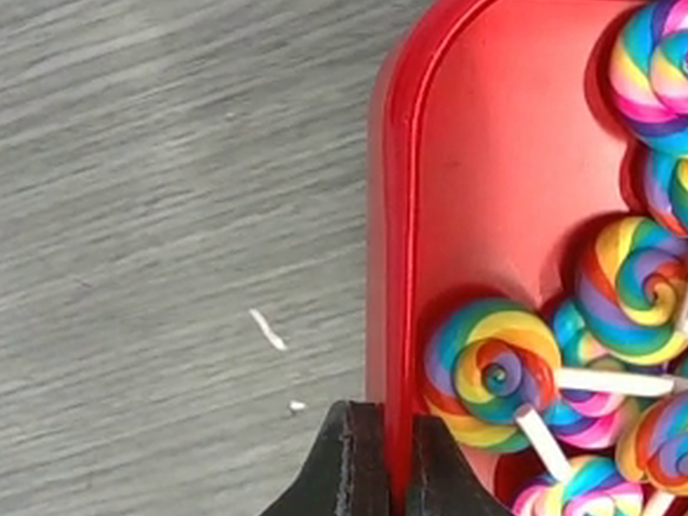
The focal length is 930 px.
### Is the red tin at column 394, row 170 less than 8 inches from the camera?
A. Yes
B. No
A

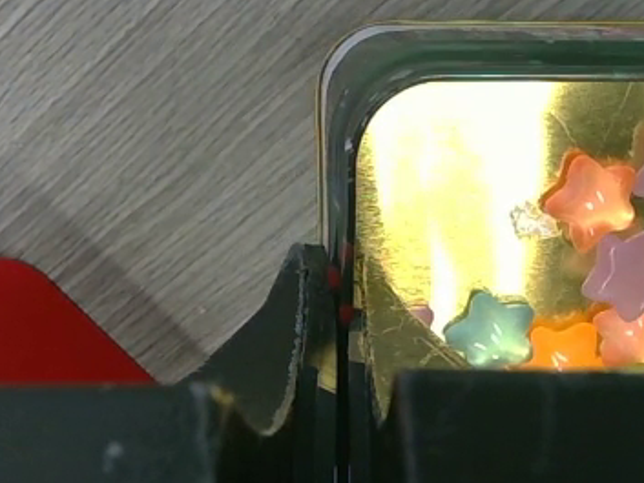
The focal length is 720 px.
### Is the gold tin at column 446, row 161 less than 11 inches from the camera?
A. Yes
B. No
A

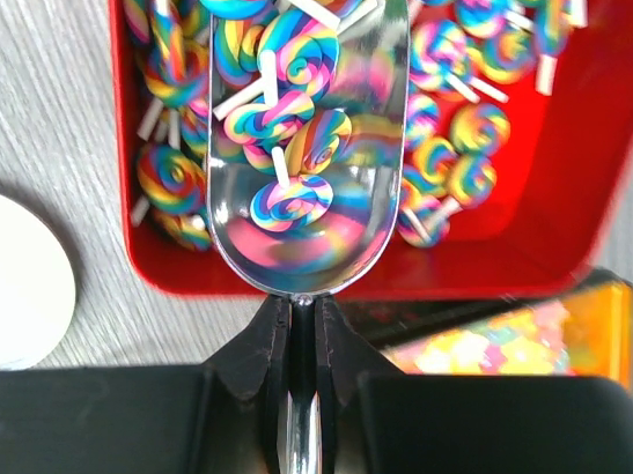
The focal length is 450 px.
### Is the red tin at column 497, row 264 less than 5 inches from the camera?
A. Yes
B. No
B

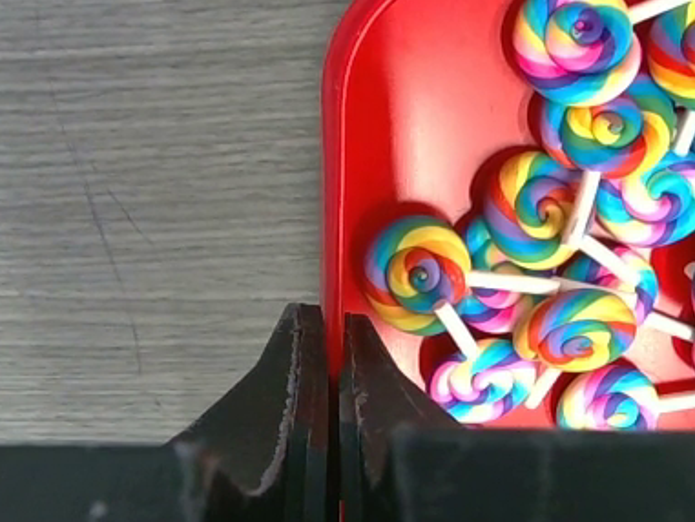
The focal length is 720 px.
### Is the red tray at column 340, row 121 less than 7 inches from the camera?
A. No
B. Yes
B

